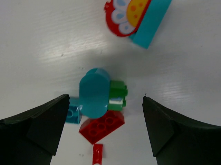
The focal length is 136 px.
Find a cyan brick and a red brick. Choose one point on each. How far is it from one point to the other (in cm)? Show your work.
Cyan brick: at (150, 24), depth ~ 14.5 cm
Red brick: at (102, 126), depth ~ 19.9 cm
Gap in the image plane ~ 13.8 cm
Depth gap = 19.9 - 14.5 = 5.4 cm
Distance = sqrt(gap in the image plane**2 + depth gap**2) = sqrt(13.8**2 + 5.4**2) = 14.8 cm
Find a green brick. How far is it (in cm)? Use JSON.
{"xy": [118, 95], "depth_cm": 17.2}
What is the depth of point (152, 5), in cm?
13.9
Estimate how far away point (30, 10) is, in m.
0.173
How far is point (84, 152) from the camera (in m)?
0.241
